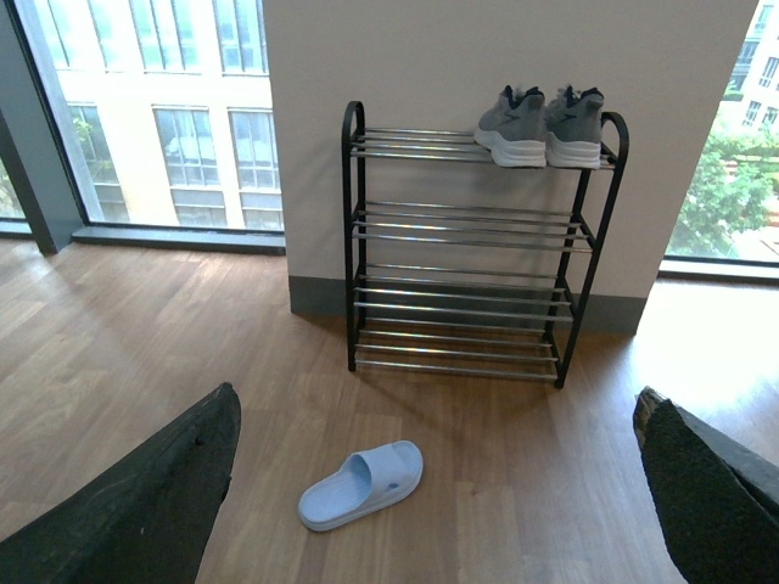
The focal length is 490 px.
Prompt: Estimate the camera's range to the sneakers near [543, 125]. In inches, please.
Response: 28.7in

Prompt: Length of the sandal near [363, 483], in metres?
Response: 0.222m

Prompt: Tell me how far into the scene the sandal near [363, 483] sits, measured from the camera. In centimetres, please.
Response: 79.0cm

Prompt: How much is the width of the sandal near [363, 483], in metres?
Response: 0.095m

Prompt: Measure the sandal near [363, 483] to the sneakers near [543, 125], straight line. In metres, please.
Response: 0.628m

